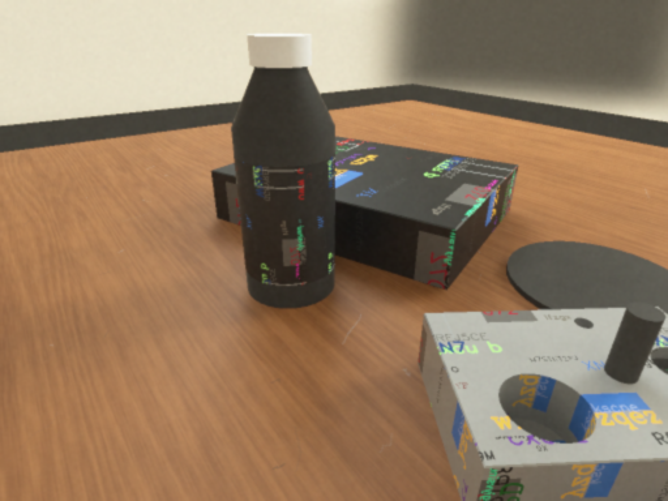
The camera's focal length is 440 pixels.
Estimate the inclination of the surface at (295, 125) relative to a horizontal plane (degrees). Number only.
63
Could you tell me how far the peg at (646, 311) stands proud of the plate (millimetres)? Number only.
28
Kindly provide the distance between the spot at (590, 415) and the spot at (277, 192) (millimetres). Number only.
157
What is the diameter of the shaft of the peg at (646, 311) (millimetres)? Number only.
11
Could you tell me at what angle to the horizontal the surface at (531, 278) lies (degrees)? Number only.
0
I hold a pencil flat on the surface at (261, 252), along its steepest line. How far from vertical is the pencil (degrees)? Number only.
0
